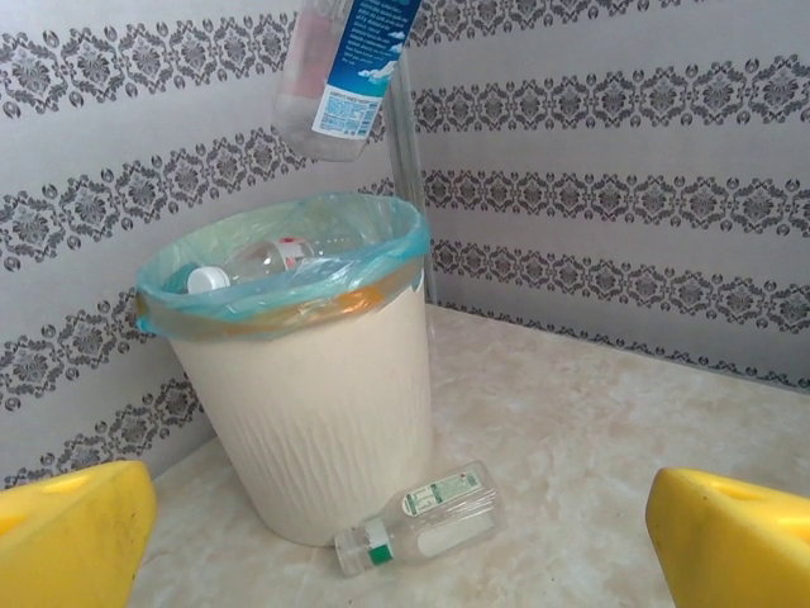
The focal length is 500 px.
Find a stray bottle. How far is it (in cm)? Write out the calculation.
Pixel: (418, 519)
Edge pixels: (339, 562), (496, 492)
Apparent size = √((496 − 339)² + (562 − 492)²) = 172 px
Real size ≈ 16.1 cm
Depth = focal length × real size ÷ apparent size = 500 × 16.1 ÷ 172 = 46.8 cm
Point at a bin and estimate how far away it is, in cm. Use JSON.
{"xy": [318, 419], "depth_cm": 43.0}
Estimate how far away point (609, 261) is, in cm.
75.9
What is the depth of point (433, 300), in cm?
101.4
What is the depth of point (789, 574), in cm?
6.2
